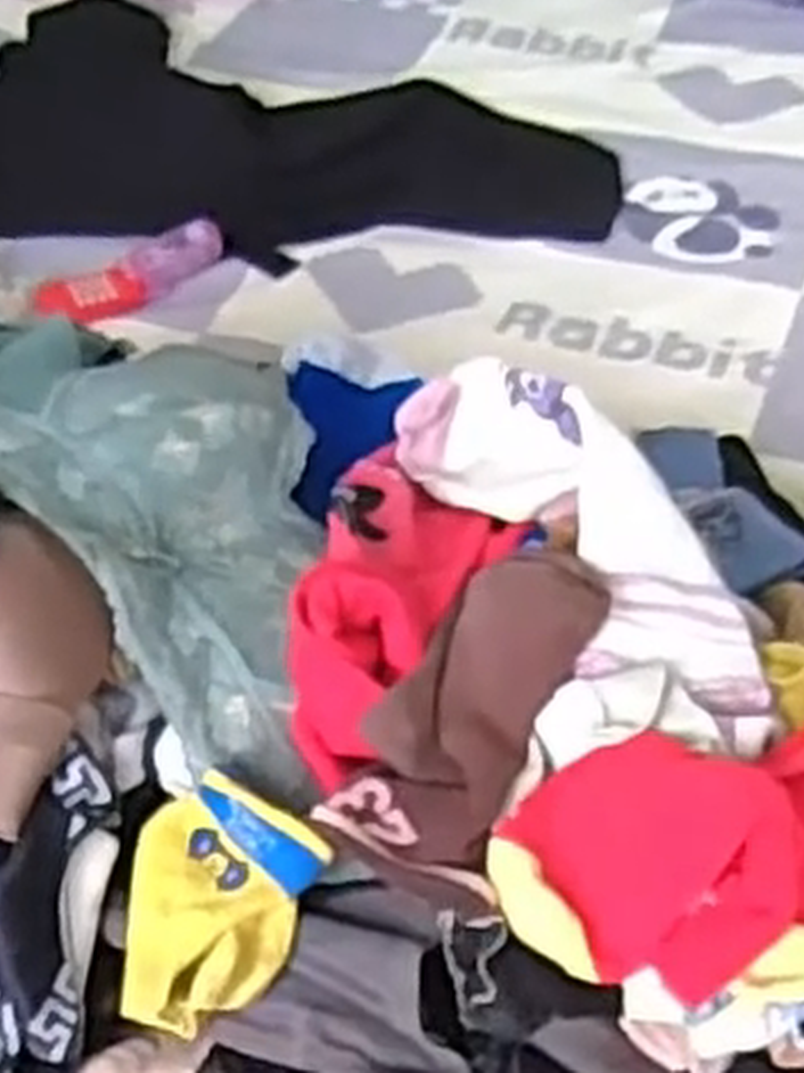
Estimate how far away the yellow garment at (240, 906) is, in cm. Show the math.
Edges: (260, 797), (154, 1030)
True span ≈ 9.4 cm
Span in the image = √((260 - 154)² + (1030 - 797)²) = 256 px
Focal length ≈ 1550 px
Distance = focal length · true span / span in the image = 1550 · 9.4 / 256 = 56.9 cm
